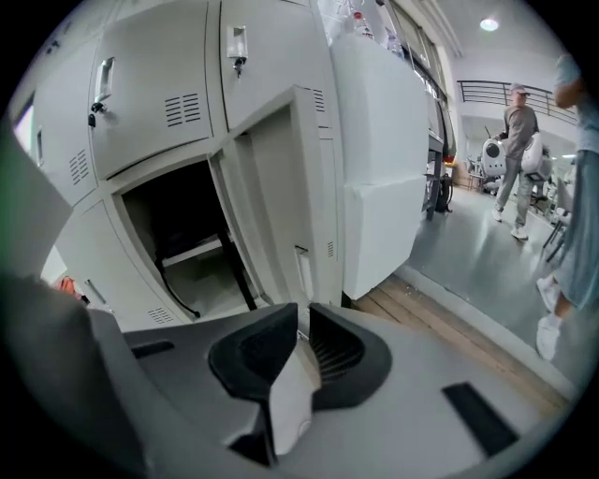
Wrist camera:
The 3D distance between the spot at pixel [214, 181] and the spot at pixel [404, 210] comes to 70.1 centimeters.
The 3D distance between the spot at pixel [235, 230] and the spot at pixel [182, 320] comes to 35.0 centimeters.
The 3D distance between the spot at pixel [371, 125] and the spot at pixel [425, 220] comes to 135.4 centimeters.
The estimated depth of the spot at pixel [425, 220] from the camera is 117.5 centimeters.
The additional distance from the camera to the spot at pixel [371, 125], beyond the spot at pixel [214, 181], is 8.2 centimeters.
Looking at the spot at pixel [404, 210] and the spot at pixel [235, 230], the camera sits closer to the spot at pixel [235, 230].
